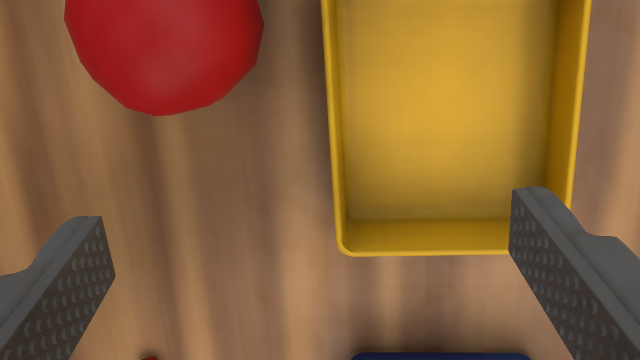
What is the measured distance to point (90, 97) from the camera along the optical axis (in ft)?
0.943

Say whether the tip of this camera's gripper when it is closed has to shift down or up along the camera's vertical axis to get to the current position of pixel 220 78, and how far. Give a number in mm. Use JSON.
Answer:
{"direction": "up", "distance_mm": 53}

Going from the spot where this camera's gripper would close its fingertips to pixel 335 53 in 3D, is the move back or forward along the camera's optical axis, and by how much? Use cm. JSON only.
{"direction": "forward", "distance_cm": 9.0}

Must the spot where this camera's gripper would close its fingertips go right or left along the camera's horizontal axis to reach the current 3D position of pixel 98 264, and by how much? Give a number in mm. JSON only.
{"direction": "left", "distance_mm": 55}

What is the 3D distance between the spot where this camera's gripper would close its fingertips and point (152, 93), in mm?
90

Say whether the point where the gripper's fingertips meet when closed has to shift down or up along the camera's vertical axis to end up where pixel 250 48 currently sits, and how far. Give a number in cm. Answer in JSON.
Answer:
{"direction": "up", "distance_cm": 6.5}

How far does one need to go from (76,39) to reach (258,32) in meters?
0.067

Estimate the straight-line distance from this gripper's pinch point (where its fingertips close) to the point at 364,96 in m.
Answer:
0.123

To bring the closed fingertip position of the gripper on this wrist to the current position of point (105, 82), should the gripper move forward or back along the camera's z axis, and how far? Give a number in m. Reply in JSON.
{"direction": "forward", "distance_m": 0.056}

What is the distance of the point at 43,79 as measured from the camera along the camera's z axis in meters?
0.286

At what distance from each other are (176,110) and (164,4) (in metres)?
0.043

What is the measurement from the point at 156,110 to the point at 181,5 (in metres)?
0.044

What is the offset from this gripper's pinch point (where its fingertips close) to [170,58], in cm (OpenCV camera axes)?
(-4.9, -5.7, 4.2)

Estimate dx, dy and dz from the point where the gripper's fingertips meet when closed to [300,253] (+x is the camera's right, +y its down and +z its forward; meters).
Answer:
(-0.007, 0.024, 0.147)

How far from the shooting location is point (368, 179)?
286mm

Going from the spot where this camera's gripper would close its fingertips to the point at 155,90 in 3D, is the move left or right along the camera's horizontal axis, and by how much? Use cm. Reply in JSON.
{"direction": "left", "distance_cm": 5.6}

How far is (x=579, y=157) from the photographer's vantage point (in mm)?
277

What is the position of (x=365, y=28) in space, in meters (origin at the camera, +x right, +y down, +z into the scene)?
(0.020, -0.067, 0.260)

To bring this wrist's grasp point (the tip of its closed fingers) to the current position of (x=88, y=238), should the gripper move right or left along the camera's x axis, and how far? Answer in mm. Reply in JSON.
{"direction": "left", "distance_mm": 56}

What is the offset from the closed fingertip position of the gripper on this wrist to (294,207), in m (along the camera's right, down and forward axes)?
(-0.010, -0.001, 0.137)
